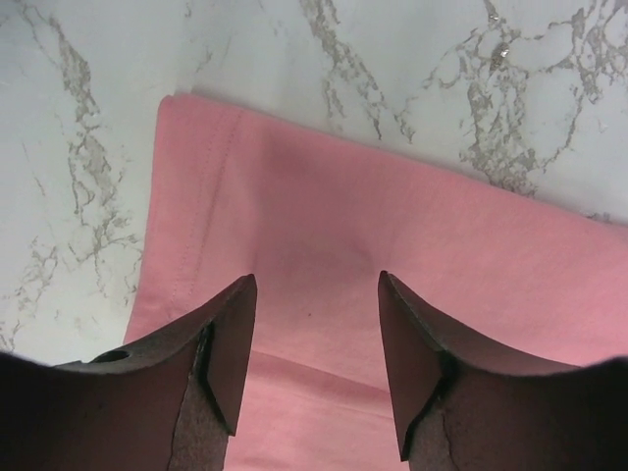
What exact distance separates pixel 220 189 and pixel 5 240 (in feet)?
0.315

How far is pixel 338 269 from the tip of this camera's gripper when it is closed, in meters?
0.017

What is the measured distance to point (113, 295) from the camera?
168mm

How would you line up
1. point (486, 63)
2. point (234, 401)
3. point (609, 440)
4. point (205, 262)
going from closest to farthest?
point (609, 440) → point (234, 401) → point (486, 63) → point (205, 262)

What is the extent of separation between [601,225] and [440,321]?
0.107m

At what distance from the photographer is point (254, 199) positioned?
0.155 m

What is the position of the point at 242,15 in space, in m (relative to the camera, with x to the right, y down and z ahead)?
(-0.027, -0.079, 0.136)

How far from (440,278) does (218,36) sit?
12.8 cm

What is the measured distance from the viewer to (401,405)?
107mm

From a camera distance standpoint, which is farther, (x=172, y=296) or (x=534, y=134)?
(x=172, y=296)

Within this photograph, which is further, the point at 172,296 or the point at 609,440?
the point at 172,296

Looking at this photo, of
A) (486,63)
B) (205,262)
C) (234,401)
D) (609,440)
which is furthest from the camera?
(205,262)

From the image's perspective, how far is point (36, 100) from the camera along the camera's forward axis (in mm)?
145

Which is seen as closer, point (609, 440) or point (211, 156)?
point (609, 440)

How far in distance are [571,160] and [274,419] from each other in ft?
0.568

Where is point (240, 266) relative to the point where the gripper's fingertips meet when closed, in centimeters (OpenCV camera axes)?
(-3.2, -0.6, 1.4)

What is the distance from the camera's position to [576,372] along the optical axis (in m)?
0.039

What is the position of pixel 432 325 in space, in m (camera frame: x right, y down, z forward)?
(0.027, 0.021, 0.093)

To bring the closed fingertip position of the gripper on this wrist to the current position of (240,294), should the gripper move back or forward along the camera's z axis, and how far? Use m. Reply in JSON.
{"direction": "back", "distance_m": 0.029}

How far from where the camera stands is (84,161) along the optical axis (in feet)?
0.496

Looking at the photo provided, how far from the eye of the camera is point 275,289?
0.544 feet

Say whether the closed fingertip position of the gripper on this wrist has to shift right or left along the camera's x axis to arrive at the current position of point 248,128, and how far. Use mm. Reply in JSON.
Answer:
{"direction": "left", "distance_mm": 25}

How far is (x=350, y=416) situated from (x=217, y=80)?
6.29 inches

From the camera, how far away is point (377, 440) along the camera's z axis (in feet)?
0.619

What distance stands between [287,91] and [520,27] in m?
0.086

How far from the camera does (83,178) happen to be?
153mm

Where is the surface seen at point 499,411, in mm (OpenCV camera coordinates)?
(24, 24, 51)
